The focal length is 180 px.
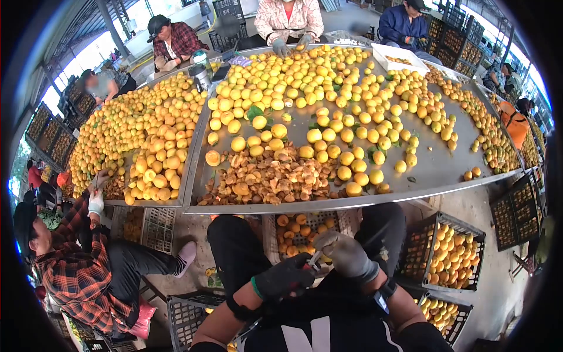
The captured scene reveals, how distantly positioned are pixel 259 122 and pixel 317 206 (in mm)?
373

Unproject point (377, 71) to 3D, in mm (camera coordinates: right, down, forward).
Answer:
(556, -625, 844)

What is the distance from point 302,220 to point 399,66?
3.505ft

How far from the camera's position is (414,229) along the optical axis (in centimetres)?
75.1

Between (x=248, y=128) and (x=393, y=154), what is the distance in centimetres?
56.9

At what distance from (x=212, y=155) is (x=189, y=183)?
0.12 m

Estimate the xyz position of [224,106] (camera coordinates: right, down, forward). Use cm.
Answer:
(-24.6, -28.2, 66.3)

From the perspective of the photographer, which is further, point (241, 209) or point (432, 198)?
point (432, 198)

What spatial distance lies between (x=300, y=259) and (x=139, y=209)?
0.93 m

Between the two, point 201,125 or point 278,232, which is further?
point 278,232

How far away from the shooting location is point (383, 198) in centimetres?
46.9

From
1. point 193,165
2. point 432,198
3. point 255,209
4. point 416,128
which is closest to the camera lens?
point 255,209

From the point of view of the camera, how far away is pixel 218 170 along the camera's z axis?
1.975 feet

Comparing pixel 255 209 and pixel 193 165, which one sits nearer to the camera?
pixel 255 209

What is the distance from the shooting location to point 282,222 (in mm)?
859

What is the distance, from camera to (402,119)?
0.67 meters

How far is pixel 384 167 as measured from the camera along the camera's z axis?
1.882 ft

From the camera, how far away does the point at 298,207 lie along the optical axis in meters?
0.49

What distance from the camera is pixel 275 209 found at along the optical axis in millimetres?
486

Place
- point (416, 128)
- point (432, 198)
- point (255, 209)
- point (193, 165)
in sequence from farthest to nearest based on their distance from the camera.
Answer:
point (432, 198) > point (416, 128) > point (193, 165) > point (255, 209)

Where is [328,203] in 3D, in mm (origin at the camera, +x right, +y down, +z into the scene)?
(119, 75, 482)

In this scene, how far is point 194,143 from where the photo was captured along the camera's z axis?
609 millimetres

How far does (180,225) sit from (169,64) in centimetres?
108.7
